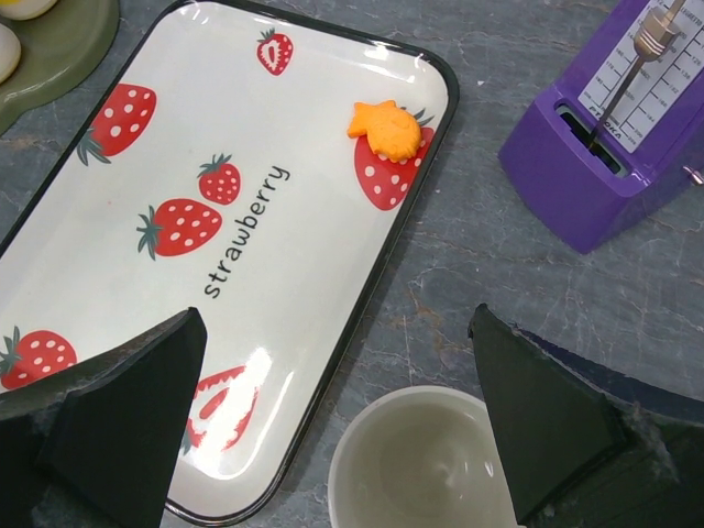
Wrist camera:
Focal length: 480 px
- How many cm is the orange pastry from the camera along each axis? The axes are x right, y down, z forward; give signed x, y, z.
= 2.8, -10.2, 33.6
